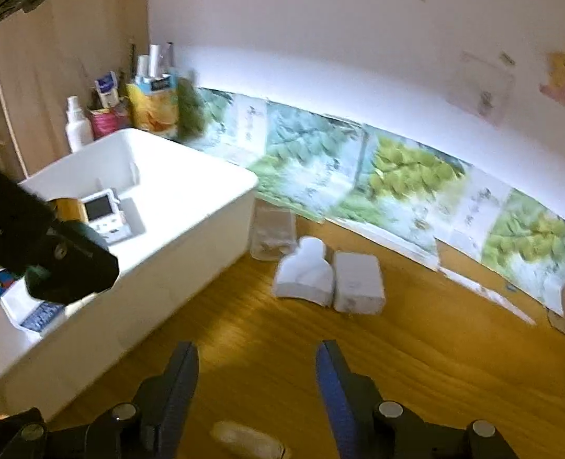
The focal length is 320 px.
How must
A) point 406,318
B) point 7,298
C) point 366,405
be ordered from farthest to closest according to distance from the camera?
point 406,318 > point 7,298 > point 366,405

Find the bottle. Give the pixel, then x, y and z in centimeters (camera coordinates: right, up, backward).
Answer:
[79, 128], at (-31.1, 16.8, -41.6)

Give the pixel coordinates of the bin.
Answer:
[128, 314]

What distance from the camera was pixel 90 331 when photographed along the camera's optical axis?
0.613 feet

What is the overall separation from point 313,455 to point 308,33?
1.512ft

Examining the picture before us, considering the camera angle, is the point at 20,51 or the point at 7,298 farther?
the point at 20,51

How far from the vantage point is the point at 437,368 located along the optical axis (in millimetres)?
254

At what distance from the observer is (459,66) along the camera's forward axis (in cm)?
30.1

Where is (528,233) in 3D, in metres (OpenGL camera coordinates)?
(0.332, 0.006, -0.343)

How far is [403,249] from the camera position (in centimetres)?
37.3

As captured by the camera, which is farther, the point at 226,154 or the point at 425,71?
the point at 226,154

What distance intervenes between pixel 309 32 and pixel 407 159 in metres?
0.211

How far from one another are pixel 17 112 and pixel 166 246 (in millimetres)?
383

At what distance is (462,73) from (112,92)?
47.0 cm

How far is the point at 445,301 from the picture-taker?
0.316 meters

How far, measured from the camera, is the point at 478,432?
0.186ft

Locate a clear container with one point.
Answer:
(271, 230)

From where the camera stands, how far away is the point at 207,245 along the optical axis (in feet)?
0.884

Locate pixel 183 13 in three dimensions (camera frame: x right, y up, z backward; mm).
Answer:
(-156, 370, -439)

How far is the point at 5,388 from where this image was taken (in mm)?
127
